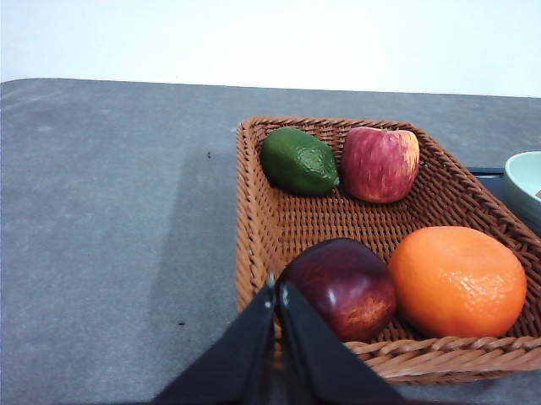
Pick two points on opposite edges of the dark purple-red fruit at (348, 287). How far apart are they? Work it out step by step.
True size ~ 5.9 cm
Edge pixels: (309, 248), (386, 325)
Apparent size = sqrt((386 - 309)**2 + (325 - 248)**2) = 109 px
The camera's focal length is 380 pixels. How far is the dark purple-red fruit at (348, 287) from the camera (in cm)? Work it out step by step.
Depth = focal length * true size / apparent size = 380 * 5.9 / 109 = 20.6 cm
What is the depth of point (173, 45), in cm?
65.7
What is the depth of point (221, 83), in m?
0.702
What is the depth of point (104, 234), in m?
0.327
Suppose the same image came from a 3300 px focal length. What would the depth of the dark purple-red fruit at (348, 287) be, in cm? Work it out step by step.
Depth = focal length * true size / apparent size = 3300 * 5.9 / 109 = 178.6 cm
